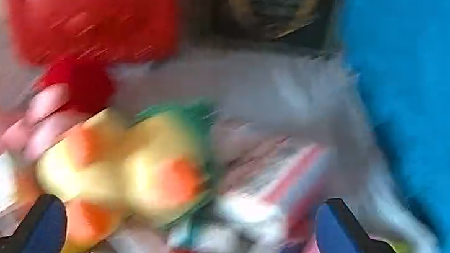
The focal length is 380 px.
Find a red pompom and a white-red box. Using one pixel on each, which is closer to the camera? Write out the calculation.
Red pompom: at (78, 82), depth ≈ 48.1 cm
White-red box: at (270, 188), depth ≈ 38.2 cm
Depths: 38.2 < 48.1
Closer: white-red box
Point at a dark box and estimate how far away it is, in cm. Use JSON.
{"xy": [270, 1], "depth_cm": 65.0}
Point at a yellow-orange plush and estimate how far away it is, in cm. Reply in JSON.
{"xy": [127, 164], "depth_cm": 36.7}
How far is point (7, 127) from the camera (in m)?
0.438
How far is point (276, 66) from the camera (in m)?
0.688
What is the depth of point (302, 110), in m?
0.585
